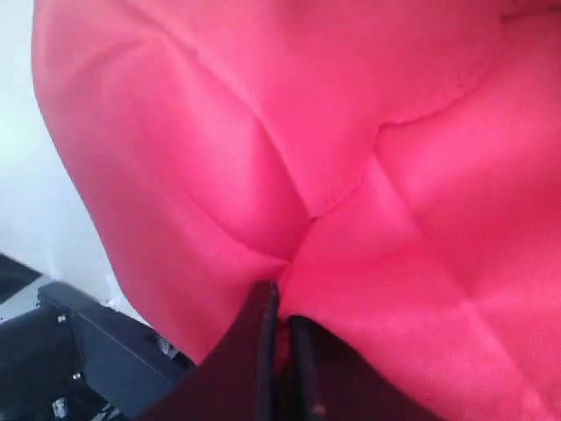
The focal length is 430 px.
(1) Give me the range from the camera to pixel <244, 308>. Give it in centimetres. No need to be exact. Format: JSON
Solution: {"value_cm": 10}
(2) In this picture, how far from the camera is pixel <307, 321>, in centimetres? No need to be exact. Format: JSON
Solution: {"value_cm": 9}
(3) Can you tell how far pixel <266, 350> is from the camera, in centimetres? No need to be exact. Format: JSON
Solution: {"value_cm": 8}
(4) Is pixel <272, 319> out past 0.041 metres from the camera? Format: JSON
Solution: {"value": true}
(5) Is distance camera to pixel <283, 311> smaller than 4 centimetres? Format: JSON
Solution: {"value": false}
